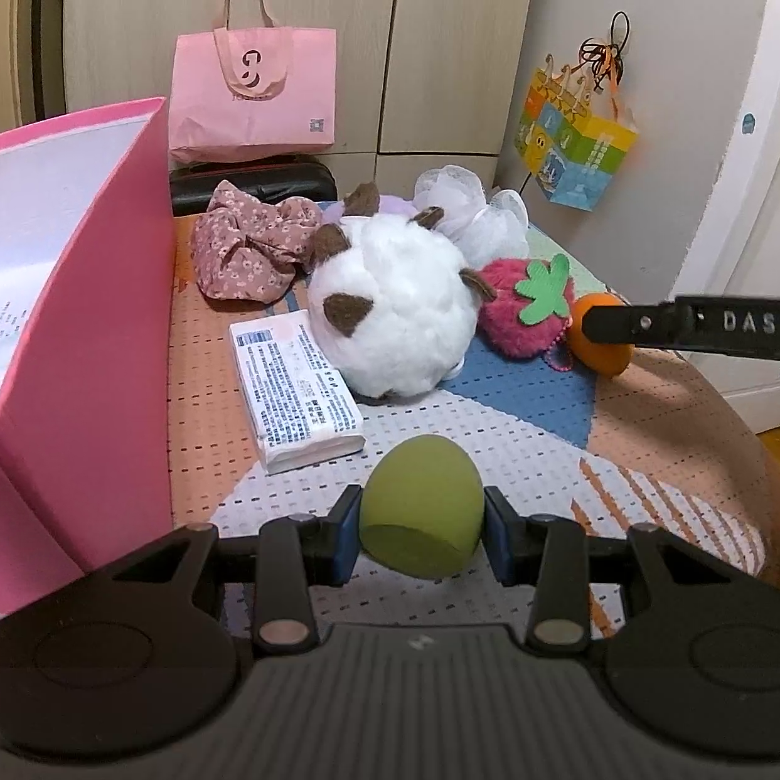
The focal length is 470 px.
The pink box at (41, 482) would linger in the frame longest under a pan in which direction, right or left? left
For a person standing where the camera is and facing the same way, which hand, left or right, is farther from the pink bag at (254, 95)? right
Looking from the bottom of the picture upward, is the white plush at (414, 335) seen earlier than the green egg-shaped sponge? no
